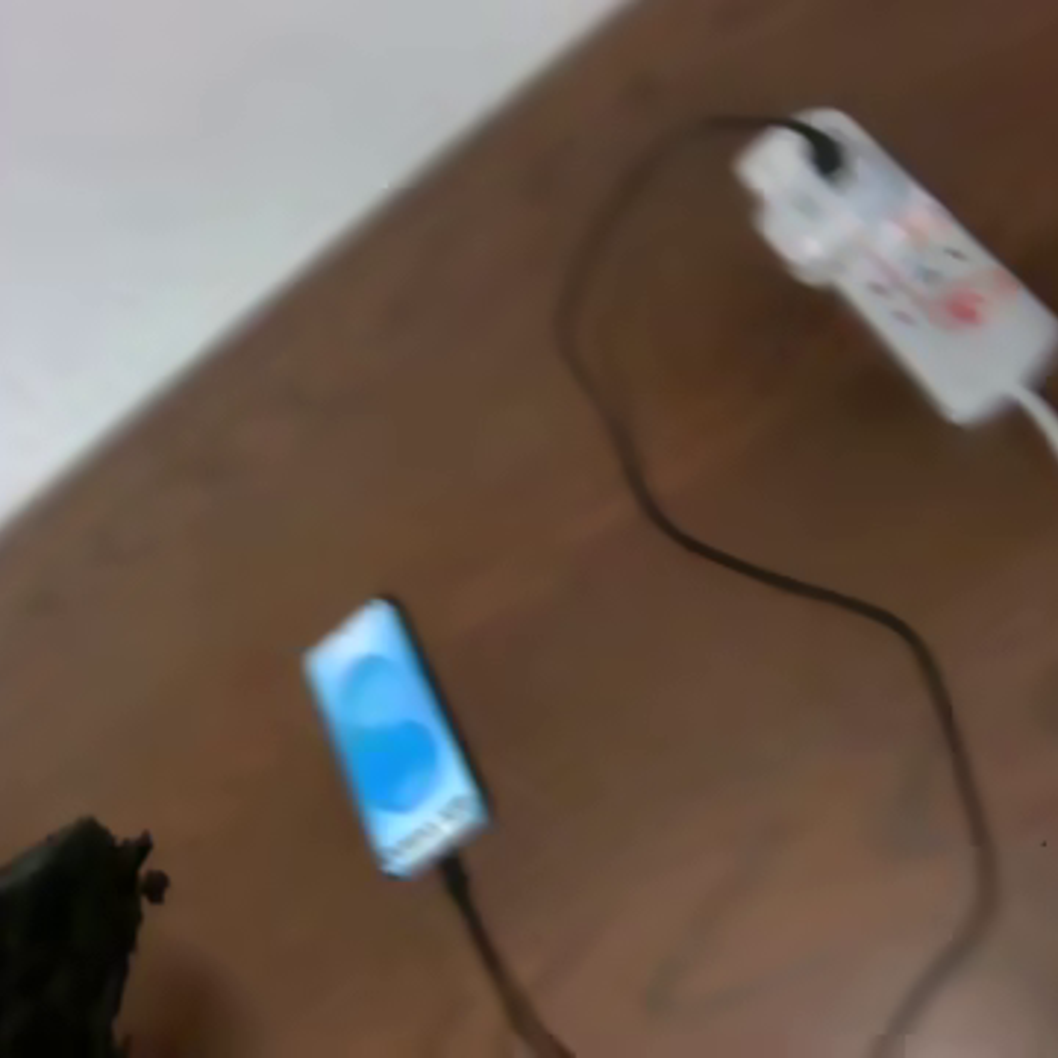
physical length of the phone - 6.2 inches
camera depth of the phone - 21.5 inches
